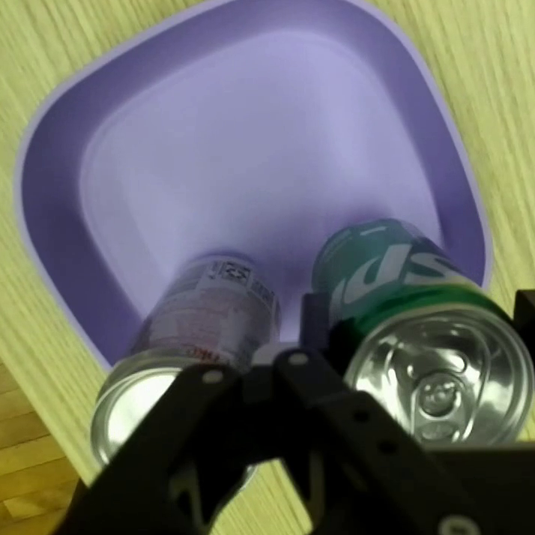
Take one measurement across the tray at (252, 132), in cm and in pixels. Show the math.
True span ≈ 18.5 cm
Opposite edges: (22, 237), (448, 113)
Apparent span = √((448 − 22)² + (237 − 113)²) = 444 px
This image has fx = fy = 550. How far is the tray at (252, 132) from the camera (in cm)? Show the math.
Distance = focal length × true span / apparent span = 550 × 18.5 / 444 = 22.9 cm
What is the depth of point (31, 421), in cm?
116.0
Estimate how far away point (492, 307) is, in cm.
15.4
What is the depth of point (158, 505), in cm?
8.3
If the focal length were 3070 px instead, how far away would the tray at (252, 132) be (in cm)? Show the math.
Distance = focal length × true span / apparent span = 3070 × 18.5 / 444 = 127.9 cm
